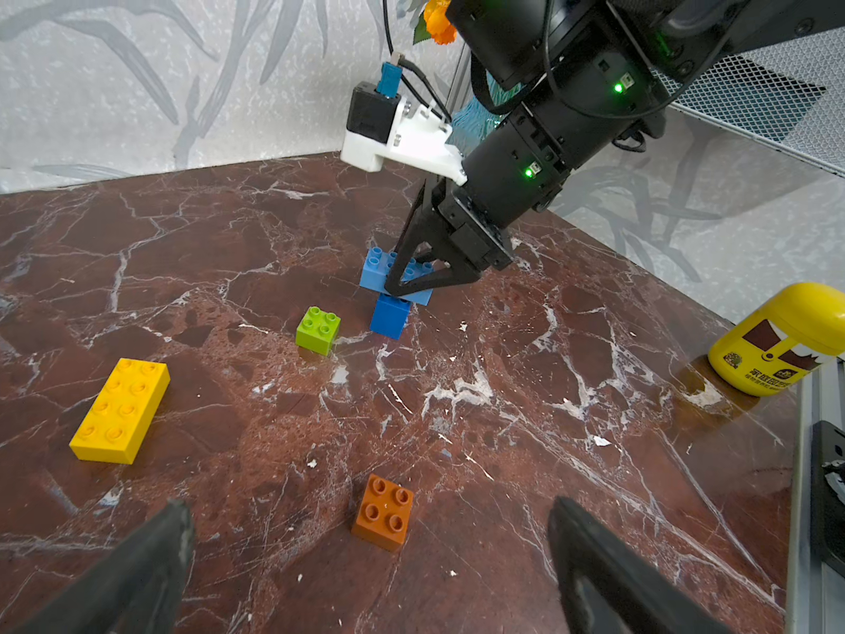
The breadth of the small orange brick near (x=382, y=512) is about 3.4 cm.
The width of the small green brick near (x=317, y=329) is 3.3 cm.
In terms of distance to the camera, between the long yellow brick near (x=120, y=409) and the small green brick near (x=317, y=329) the larger belongs to the small green brick.
The red-brown marble tabletop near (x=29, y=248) lies at a distance from the small blue cube brick near (x=390, y=317) of about 34.8 cm.
